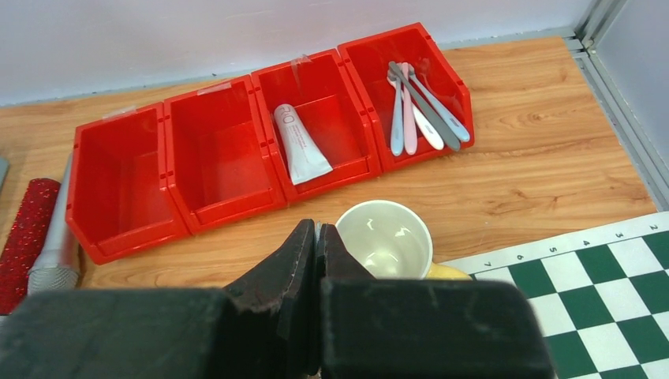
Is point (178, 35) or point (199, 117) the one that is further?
point (178, 35)

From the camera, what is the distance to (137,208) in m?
0.460

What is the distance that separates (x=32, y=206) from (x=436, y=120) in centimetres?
53.6

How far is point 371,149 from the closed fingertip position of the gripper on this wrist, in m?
0.261

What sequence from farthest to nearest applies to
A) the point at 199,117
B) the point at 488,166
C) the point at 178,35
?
the point at 178,35 → the point at 199,117 → the point at 488,166

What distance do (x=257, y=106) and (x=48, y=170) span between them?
36.7 centimetres

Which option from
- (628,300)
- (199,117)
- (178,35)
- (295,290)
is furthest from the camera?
(178,35)

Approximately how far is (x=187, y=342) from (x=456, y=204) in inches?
16.32

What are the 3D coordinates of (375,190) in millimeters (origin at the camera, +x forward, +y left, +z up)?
(433, -57, -4)

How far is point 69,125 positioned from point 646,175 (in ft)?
2.782

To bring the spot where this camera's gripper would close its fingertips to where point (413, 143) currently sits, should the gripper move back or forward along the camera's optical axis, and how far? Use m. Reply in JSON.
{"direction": "forward", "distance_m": 0.246}

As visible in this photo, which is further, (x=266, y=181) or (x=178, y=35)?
(x=178, y=35)

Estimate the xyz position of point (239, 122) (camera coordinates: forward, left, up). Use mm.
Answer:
(503, 136, 96)

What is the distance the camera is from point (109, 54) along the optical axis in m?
0.546

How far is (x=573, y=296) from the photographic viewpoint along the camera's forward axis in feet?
1.133

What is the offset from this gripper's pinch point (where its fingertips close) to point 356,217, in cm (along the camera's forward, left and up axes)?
(13.8, -2.7, -0.7)

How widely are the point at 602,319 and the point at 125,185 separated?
59.7cm

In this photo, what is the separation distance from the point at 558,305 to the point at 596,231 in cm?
10.1

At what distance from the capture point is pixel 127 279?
0.417m

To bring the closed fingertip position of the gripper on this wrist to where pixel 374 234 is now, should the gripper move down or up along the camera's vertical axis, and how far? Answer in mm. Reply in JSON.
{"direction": "down", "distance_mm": 25}

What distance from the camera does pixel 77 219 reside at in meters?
0.383

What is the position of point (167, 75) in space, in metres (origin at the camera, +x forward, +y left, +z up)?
(0.590, 0.286, 0.196)

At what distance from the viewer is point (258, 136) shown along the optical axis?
39.7 centimetres

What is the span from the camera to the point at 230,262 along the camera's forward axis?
16.19 inches

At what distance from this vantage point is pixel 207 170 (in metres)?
0.475

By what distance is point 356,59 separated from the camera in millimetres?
469

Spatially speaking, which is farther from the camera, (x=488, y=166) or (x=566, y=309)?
(x=488, y=166)
